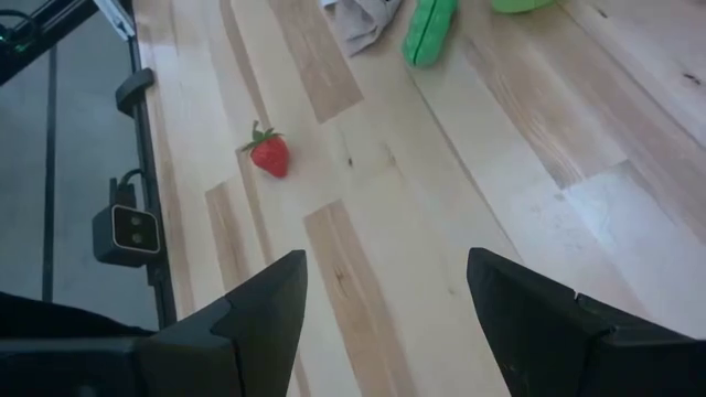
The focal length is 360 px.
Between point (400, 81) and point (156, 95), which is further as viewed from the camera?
point (156, 95)

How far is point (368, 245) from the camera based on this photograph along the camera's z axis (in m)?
0.270

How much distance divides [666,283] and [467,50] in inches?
8.26

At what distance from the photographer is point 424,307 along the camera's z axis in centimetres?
24.2

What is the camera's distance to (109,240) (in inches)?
11.65

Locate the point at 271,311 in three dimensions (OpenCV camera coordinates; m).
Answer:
(-0.017, 0.023, 0.074)

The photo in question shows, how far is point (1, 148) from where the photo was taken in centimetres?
220.7

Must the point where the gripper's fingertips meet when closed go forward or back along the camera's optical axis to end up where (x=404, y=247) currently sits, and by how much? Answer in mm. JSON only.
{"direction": "forward", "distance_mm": 151}

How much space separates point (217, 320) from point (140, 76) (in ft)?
1.545

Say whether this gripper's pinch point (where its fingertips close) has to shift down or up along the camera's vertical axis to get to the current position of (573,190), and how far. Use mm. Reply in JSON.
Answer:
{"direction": "up", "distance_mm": 25}

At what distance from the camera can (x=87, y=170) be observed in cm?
182.3

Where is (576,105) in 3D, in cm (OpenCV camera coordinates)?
(15.4, -6.6, 24.6)

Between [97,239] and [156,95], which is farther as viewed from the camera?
[156,95]

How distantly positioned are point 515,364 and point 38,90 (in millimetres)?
3094

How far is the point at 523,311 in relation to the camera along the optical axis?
0.251 feet

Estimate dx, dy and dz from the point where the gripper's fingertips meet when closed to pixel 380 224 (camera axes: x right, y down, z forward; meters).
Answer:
(0.009, -0.001, 0.163)

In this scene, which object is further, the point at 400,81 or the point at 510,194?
the point at 400,81

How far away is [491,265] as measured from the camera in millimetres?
91

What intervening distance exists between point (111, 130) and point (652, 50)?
2202 mm

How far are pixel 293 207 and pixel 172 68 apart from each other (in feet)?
0.866

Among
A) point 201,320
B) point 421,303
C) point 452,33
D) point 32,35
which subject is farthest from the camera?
point 32,35

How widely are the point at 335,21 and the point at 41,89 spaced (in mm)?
2801

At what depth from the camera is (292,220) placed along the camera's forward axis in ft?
0.987

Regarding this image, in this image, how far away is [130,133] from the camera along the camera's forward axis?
42.4 cm

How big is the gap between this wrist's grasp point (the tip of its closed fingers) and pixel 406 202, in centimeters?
16.4

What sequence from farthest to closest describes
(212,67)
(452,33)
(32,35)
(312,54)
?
(32,35) > (212,67) > (312,54) > (452,33)

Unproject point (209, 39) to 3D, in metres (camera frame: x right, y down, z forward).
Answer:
(-0.171, -0.190, 0.419)
